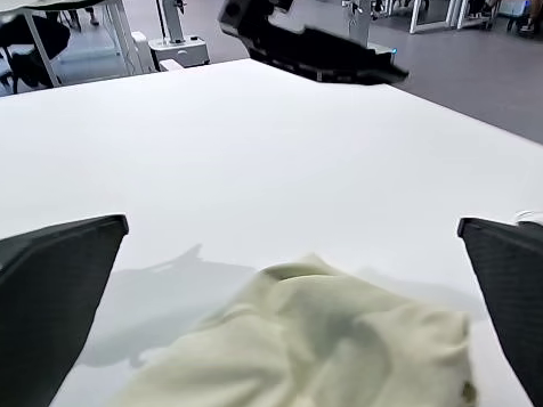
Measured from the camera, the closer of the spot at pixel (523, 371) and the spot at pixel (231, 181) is the spot at pixel (523, 371).
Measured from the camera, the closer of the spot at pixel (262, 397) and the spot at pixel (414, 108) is the spot at pixel (262, 397).
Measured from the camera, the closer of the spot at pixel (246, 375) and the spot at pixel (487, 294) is the spot at pixel (487, 294).
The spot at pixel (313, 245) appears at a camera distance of 30 cm.
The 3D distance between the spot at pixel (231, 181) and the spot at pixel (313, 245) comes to 14 cm.
